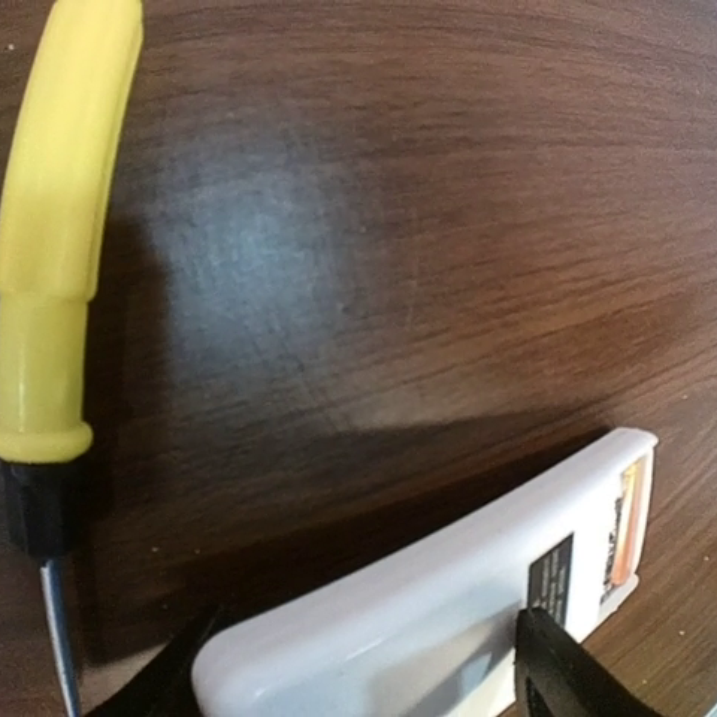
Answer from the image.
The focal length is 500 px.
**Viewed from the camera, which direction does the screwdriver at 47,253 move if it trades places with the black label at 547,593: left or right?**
right

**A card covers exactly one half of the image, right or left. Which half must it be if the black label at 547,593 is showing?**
left

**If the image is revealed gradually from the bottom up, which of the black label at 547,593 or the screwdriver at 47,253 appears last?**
the screwdriver

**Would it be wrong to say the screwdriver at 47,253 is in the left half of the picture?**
no

